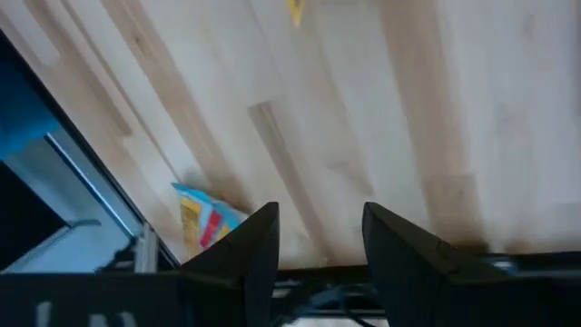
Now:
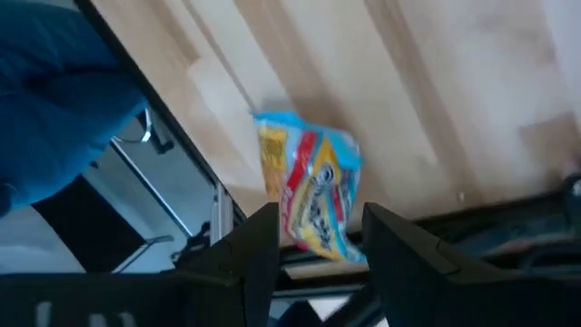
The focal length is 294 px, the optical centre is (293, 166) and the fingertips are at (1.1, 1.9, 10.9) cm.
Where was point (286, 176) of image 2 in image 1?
[199, 236]
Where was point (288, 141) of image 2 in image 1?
[202, 212]
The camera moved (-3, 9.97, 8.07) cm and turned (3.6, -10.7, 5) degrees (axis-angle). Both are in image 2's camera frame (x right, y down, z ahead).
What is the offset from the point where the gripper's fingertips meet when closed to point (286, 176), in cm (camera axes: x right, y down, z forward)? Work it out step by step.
Same point in image 1: (199, 236)
Lens distortion: small
Without the rotation = (199, 236) rotated by (-3.6, 10.7, -5) degrees = (263, 258)
Shift in y = 258 - 176 = 82 px
Pixels from centre = 258 - 166 = 92 px
Depth = (focal length · move down - pixels from centre · move ahead) / shift = (294 · 9.97 - 92 · 8.07) / 82 = (2931.18 - 742.44) / 82 = 2188.74 / 82 = 26.7 cm
Right of the camera = (x - centre x) · depth / focal length = (286 - 293) · 26.7 / 294 = -0.6 cm
Down from the camera = (y - centre y) · depth / focal length = (176 - 166) · 26.7 / 294 = 0.9 cm
Offset = (right, down, depth) - fingertips = (-0.6, 0.9, 26.7) - (1.1, 1.9, 10.9) = (-1.7, -1.0, 15.8) cm
Between the fingers? no
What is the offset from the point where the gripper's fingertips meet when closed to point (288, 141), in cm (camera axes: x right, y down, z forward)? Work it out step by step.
Same point in image 1: (202, 212)
Lens distortion: small
Without the rotation = (202, 212) rotated by (-3.6, 10.7, -5) degrees = (264, 234)
Shift in y = 234 - 141 = 93 px
Pixels from centre = 234 - 166 = 68 px
Depth = (focal length · move down - pixels from centre · move ahead) / shift = (294 · 9.97 - 68 · 8.07) / 93 = (2931.18 - 548.76) / 93 = 2382.42 / 93 = 25.6 cm
Right of the camera = (x - centre x) · depth / focal length = (288 - 293) · 25.6 / 294 = -0.4 cm
Down from the camera = (y - centre y) · depth / focal length = (141 - 166) · 25.6 / 294 = -2.2 cm
Offset = (right, down, depth) - fingertips = (-0.4, -2.2, 25.6) - (1.1, 1.9, 10.9) = (-1.5, -4.1, 14.7) cm
Between the fingers? no
